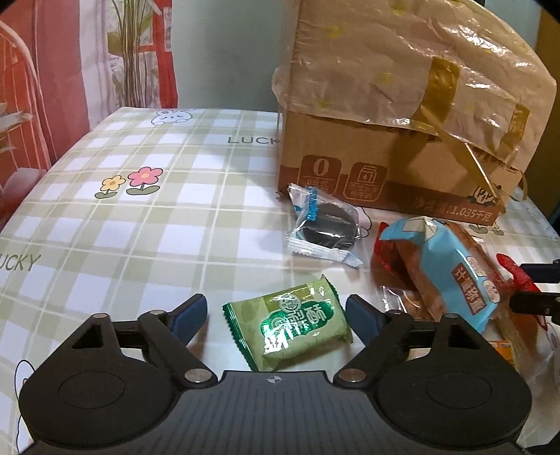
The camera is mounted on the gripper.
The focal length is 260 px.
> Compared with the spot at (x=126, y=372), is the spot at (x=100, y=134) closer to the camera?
no
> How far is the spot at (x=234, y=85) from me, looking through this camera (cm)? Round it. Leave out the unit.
115
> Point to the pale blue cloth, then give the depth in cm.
no pale blue cloth in view
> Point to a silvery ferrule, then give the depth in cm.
not in frame
